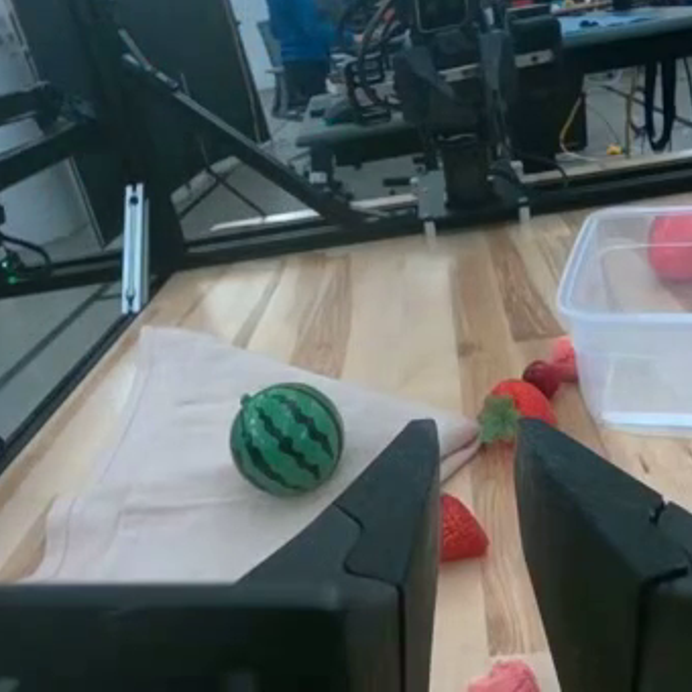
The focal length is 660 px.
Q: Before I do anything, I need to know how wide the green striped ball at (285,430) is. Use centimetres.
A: 6.1 cm
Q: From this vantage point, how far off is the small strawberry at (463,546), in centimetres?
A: 31.2 cm
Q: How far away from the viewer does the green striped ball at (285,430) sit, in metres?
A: 0.350 m
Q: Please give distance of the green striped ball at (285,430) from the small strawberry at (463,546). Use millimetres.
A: 110 mm
